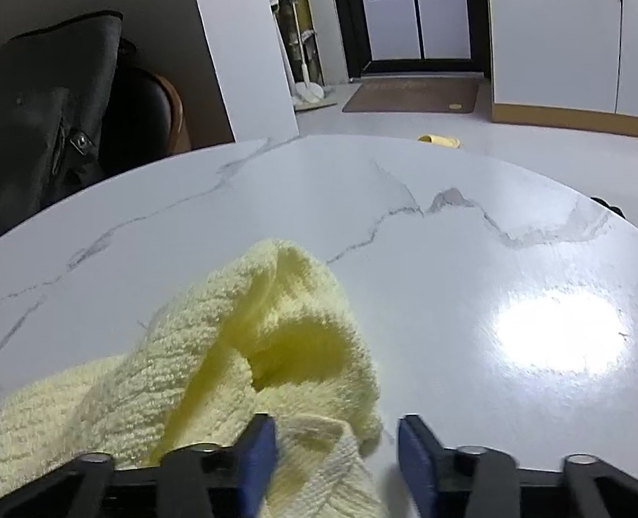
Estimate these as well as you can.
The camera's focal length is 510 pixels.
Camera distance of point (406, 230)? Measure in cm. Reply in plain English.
In this image, the depth of point (406, 230) is roughly 26.7 cm.

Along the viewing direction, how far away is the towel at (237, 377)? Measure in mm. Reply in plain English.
The towel at (237, 377) sits 144 mm from the camera.

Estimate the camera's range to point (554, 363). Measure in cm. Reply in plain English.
Point (554, 363) has a depth from the camera of 18.3 cm.

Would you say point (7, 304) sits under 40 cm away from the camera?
yes

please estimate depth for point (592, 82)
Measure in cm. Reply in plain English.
The range from the camera to point (592, 82) is 161.4 cm.

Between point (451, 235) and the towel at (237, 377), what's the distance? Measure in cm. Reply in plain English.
Going straight from point (451, 235) to the towel at (237, 377) covers 15.4 cm.

